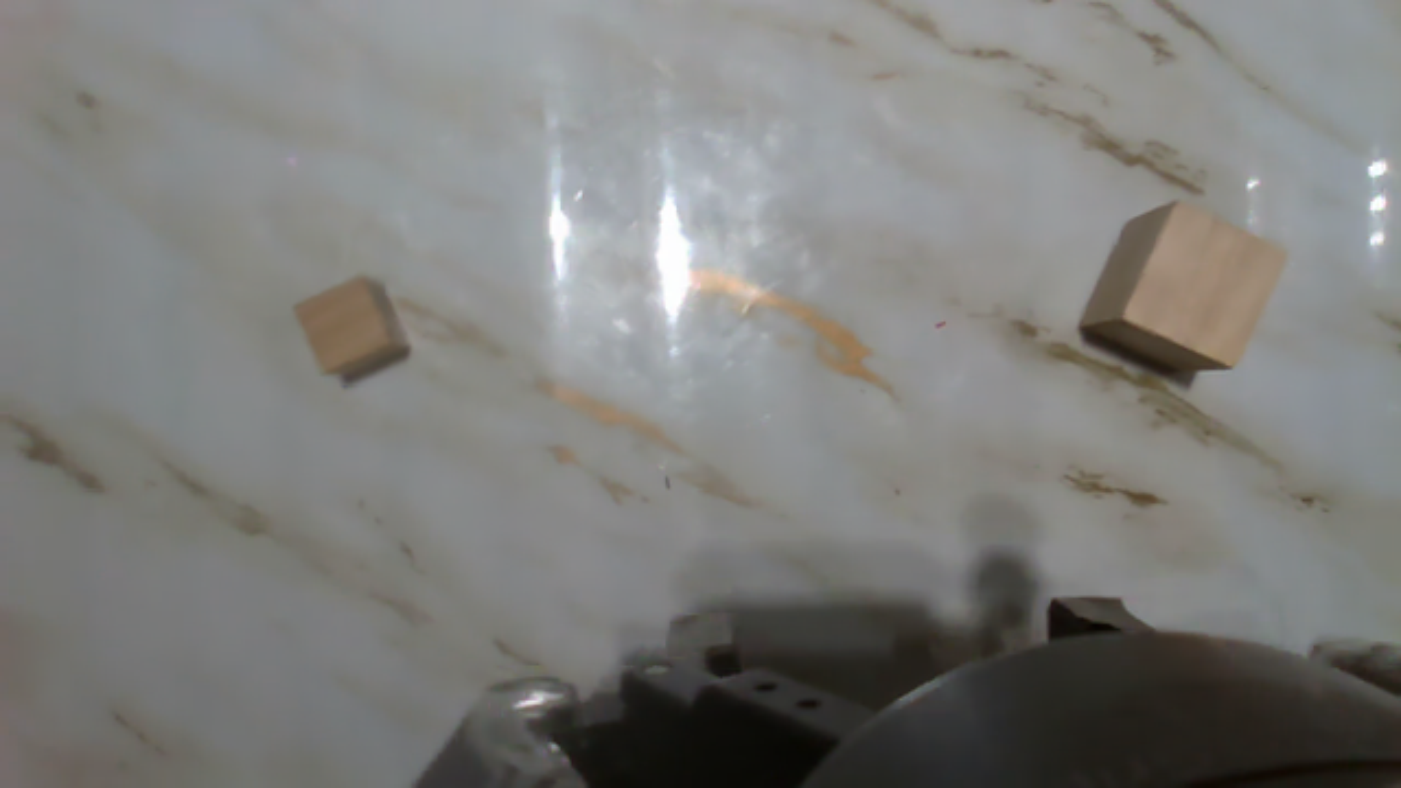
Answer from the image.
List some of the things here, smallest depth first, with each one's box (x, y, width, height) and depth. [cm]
wooden cube: [1081, 204, 204, 166]; 38.5 cm
wooden cube: [296, 276, 113, 103]; 39.6 cm

